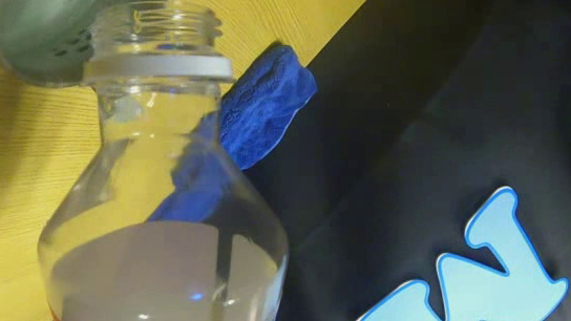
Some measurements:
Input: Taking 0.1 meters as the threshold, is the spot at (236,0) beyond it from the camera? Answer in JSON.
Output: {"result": true}
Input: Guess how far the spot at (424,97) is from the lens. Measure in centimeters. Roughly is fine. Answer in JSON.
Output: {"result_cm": 47}
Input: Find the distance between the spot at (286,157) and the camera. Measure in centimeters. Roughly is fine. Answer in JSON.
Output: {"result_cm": 51}
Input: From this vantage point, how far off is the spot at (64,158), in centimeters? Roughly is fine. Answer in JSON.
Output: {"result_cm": 23}
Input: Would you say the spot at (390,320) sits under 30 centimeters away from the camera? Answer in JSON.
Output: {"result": false}
